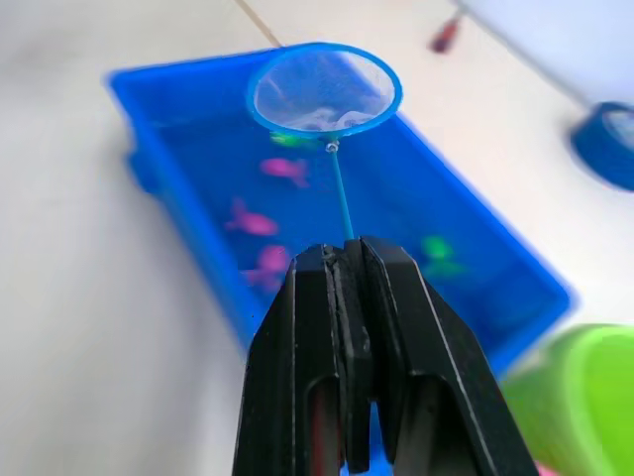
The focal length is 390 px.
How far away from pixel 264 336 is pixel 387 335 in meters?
0.02

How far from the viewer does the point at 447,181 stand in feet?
0.93

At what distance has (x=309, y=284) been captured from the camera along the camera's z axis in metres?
0.07

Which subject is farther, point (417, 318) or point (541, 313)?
point (541, 313)

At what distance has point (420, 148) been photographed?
292 mm

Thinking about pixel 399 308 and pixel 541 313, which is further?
pixel 541 313

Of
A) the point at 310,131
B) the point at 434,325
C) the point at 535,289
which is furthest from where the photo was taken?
the point at 535,289

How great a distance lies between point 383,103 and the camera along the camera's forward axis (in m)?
0.19

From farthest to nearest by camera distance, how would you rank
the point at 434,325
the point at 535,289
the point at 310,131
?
the point at 535,289 > the point at 310,131 > the point at 434,325

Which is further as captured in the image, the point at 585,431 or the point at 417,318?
the point at 585,431

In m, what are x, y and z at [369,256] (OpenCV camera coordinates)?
(0.011, 0.005, 0.081)

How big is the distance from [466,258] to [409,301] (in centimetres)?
24.4

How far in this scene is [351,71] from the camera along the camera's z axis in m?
0.21

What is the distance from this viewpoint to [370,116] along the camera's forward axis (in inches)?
7.25

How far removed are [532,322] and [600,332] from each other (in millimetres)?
35

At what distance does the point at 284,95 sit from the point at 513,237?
0.591 ft

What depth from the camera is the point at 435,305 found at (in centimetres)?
6.6

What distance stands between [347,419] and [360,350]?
0.01m

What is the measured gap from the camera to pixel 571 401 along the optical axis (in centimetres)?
19.2

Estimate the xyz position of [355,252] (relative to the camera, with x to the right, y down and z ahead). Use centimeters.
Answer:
(0.8, 0.4, 8.7)

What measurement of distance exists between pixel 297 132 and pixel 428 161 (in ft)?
0.46

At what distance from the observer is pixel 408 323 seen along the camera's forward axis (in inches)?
2.43

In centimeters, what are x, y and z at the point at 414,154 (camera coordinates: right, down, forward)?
(7.4, -6.0, 29.7)
